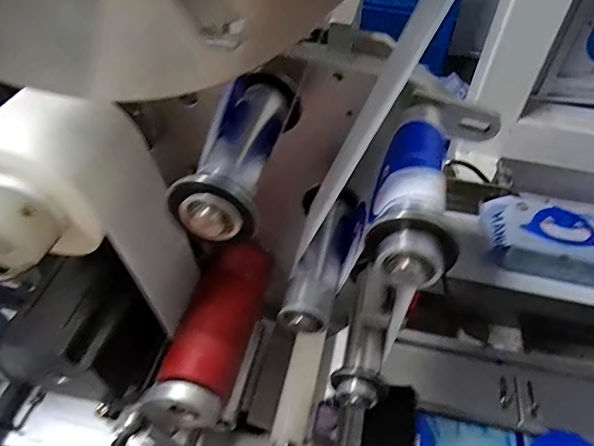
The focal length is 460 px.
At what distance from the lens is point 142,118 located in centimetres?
34.0

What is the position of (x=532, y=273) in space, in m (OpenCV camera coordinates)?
(0.353, 0.076, 0.679)

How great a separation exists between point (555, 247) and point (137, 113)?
1.948 feet

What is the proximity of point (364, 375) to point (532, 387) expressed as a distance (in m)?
0.316

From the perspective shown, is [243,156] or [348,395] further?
[348,395]

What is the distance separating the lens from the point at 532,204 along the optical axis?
71.5 centimetres

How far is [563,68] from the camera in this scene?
2.992ft

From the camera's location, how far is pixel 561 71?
36.13 inches

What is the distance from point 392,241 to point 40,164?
0.209 meters

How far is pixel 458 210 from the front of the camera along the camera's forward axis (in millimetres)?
777

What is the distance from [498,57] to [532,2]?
0.339 feet

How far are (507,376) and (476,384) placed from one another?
1.54 inches

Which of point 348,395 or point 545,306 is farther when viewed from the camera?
point 545,306

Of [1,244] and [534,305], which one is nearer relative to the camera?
[1,244]

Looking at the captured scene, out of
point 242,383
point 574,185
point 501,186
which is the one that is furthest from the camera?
point 574,185

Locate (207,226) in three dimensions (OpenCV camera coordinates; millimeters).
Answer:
(-42, 2, 221)

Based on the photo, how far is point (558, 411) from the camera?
0.669m

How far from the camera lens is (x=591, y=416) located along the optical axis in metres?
0.643

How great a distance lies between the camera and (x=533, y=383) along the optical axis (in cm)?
54.1

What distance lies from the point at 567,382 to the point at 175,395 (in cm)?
60.3

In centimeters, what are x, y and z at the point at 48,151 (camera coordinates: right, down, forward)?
(-14.5, -4.2, 27.5)

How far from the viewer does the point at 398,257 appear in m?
0.204

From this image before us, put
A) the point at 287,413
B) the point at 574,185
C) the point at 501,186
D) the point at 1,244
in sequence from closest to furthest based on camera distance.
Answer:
the point at 1,244, the point at 287,413, the point at 501,186, the point at 574,185
